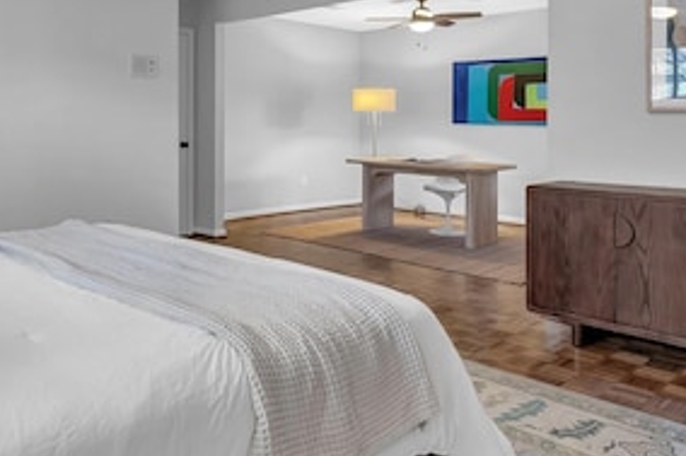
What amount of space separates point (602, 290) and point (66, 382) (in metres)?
3.03

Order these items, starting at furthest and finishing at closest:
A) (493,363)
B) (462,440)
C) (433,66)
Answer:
(433,66)
(493,363)
(462,440)

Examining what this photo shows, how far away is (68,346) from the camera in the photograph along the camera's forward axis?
1593mm

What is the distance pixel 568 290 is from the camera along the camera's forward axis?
3.85 m

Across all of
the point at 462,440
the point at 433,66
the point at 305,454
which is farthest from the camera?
the point at 433,66

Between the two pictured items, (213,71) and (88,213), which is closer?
(88,213)

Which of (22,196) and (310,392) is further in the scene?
(22,196)

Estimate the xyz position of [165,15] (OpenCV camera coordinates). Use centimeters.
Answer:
(-137, -163, 475)

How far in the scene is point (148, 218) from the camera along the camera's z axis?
4.90 metres

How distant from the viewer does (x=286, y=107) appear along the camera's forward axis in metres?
8.15

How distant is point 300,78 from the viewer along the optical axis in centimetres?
825

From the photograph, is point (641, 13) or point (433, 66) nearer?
point (641, 13)

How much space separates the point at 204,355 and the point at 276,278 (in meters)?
0.65

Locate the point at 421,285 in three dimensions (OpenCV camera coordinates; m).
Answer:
(0.53, 0.38, 4.97)

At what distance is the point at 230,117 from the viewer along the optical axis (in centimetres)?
749

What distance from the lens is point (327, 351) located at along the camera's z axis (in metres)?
1.76

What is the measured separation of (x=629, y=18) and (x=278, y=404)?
10.5 feet

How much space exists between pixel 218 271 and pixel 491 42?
6.32 metres

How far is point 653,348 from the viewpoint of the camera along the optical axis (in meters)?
3.89

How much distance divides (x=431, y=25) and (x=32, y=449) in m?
6.74

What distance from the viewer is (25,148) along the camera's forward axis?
160 inches

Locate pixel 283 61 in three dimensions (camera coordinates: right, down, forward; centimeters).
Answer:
(-76, -210, 798)

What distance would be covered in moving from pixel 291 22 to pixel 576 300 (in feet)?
17.7
